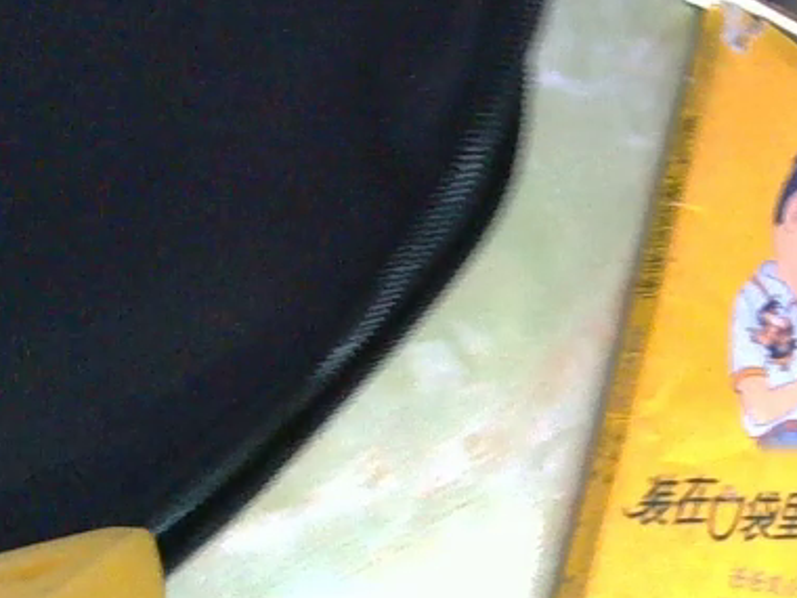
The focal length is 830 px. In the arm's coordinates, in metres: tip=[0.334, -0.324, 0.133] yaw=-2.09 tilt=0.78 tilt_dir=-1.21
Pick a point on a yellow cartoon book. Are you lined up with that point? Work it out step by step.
Yellow cartoon book: at (781, 412)
Going straight down, the gripper lands at: (283, 421)
Error right in the picture: about 0.161 m
Error up in the picture: about -0.007 m
Picture right, in the arm's axes = (cos(yaw), sin(yaw)) = (cos(-2.09), sin(-2.09)) = (-0.496, -0.868)
Picture up, in the arm's axes = (-sin(yaw), cos(yaw)) = (0.868, -0.496)
Move = error right * picture right + error up * picture up = 0.161 * (-0.496, -0.868) + (-0.007) * (0.868, -0.496) = (-0.086, -0.136) m
New position = tip + move = (0.334, -0.324) + (-0.086, -0.136) = (0.248, -0.460) m
Distance to move = sqrt((-0.086)^2 + (-0.136)^2) = 0.161 m
Lined up (within 0.02 m)? 0.161 >= 0.02, so no
